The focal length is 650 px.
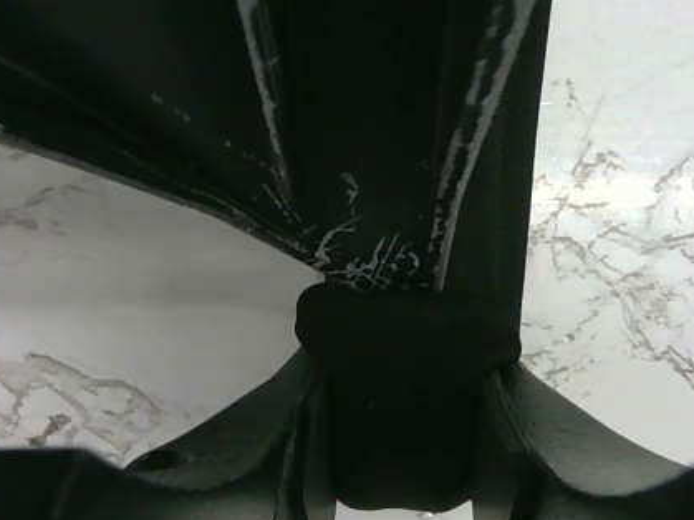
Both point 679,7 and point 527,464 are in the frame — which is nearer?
point 527,464

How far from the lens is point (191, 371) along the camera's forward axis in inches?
6.45

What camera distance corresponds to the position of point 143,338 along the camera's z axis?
0.161m

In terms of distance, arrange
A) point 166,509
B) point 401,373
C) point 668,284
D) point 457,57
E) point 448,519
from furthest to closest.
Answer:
point 448,519, point 668,284, point 401,373, point 457,57, point 166,509

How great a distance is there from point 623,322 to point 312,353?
82 millimetres

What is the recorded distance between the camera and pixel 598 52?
0.442 feet

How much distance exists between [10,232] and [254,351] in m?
0.061

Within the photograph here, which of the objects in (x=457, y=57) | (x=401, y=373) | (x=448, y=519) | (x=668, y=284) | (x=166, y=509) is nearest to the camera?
(x=166, y=509)

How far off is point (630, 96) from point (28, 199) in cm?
13.5

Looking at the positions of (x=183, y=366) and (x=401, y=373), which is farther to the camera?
(x=183, y=366)

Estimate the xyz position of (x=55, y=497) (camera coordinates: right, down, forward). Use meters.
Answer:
(-0.015, 0.012, 0.035)

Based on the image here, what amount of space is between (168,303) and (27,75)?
0.090m

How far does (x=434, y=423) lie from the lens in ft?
0.405

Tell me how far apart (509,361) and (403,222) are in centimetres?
4.0

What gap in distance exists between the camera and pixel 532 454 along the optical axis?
74 millimetres

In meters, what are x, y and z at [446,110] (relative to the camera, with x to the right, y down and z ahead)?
(0.011, -0.017, 0.071)

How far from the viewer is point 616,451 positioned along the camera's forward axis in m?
0.074

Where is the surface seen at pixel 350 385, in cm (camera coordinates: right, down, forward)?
(0.1, 2.0, 10.3)

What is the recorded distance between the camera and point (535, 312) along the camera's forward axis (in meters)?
0.156

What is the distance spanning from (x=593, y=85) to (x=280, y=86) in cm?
9.0

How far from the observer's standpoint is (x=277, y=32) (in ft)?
0.218

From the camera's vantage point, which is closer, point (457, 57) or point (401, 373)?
point (457, 57)

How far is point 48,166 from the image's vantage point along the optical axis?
14.7 cm
